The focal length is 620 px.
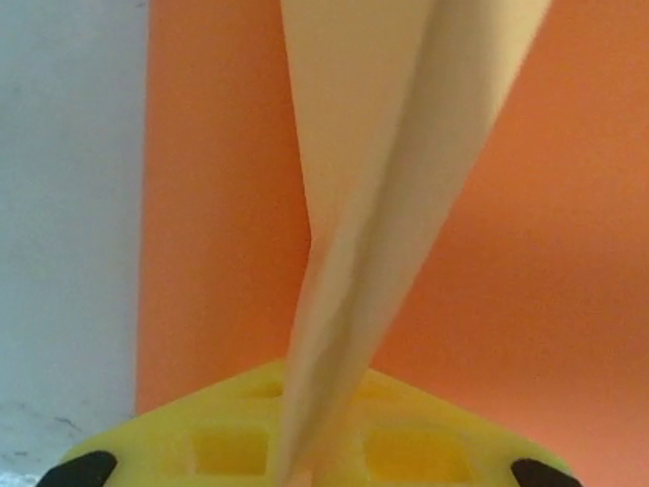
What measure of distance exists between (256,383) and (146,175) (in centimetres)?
5.6

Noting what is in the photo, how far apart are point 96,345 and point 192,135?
0.046 m

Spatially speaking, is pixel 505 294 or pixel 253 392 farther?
pixel 505 294

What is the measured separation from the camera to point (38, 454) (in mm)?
125

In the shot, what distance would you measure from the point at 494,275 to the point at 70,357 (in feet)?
0.291

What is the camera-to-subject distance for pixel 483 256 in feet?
0.436

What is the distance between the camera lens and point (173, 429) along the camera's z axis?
7.2cm

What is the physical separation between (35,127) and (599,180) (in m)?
0.114

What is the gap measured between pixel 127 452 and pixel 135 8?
8.4 cm

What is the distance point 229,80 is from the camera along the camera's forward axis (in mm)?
119

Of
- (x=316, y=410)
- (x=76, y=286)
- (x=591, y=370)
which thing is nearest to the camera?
(x=316, y=410)

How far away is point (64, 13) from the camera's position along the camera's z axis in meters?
0.110

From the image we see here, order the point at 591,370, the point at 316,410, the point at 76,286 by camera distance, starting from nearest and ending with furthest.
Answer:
the point at 316,410 < the point at 76,286 < the point at 591,370

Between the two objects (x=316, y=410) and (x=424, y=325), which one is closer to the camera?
(x=316, y=410)

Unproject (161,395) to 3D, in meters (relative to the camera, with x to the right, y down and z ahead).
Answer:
(-0.034, 0.031, 0.130)

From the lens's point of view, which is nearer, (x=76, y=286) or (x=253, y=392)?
(x=253, y=392)

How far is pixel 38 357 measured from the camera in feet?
0.398

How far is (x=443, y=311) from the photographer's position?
0.443 feet

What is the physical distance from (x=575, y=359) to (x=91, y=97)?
4.57 inches

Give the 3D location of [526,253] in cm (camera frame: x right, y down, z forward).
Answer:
(4.3, 0.2, 13.4)

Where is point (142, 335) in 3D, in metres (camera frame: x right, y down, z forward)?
(-0.037, 0.019, 0.127)

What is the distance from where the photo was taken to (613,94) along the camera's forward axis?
0.128 metres

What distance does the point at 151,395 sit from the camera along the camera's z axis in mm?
130
